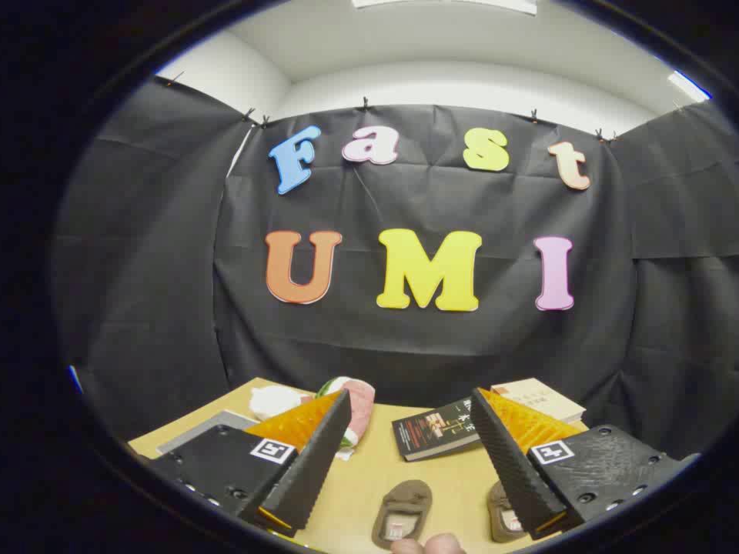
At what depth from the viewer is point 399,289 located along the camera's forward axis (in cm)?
82.5

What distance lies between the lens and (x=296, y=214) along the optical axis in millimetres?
940

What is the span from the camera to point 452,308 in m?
0.78

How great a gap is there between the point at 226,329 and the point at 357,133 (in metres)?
1.12

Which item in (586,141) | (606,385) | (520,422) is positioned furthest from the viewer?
(586,141)

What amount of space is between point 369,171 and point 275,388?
89.5 cm

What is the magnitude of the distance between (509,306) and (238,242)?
3.635ft

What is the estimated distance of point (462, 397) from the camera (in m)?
0.74

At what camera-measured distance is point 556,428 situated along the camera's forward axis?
6.7cm

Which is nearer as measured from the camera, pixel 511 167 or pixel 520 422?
pixel 520 422

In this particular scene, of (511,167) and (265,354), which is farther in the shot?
(265,354)

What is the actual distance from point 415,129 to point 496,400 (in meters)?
1.07

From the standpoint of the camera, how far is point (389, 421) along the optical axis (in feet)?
1.98

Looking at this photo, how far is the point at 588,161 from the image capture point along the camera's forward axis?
66.2 cm

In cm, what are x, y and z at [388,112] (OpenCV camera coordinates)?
(3.2, -84.0, 87.1)

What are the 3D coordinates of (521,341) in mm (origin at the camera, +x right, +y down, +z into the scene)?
(511, 258, 709)

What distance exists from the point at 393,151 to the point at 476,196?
37.9 cm

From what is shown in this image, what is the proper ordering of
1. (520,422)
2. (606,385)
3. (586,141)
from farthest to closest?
1. (586,141)
2. (606,385)
3. (520,422)

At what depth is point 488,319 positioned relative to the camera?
0.74 meters

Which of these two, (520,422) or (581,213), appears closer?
(520,422)

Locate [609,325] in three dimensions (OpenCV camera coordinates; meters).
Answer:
(0.921, 0.225, 0.608)

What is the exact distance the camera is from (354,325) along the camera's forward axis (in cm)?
84.9

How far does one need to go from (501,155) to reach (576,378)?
3.511 ft
